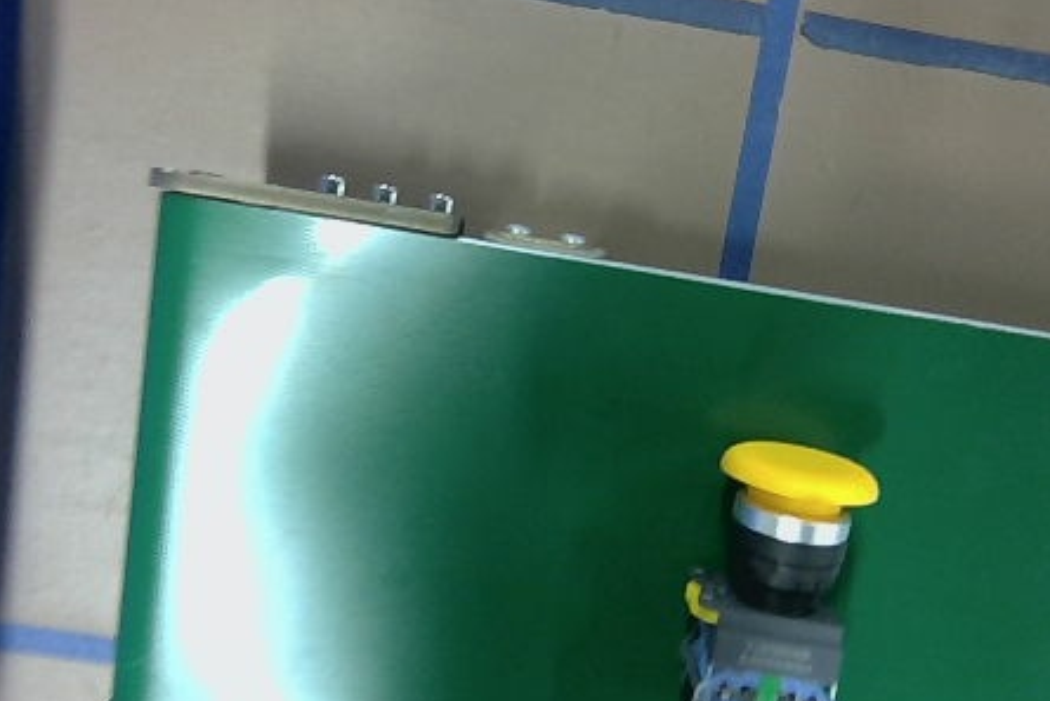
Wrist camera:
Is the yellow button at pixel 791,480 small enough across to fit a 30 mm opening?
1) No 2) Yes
2)
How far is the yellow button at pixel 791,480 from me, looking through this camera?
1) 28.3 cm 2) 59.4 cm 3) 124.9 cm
1)
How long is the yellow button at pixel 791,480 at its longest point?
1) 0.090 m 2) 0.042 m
2)
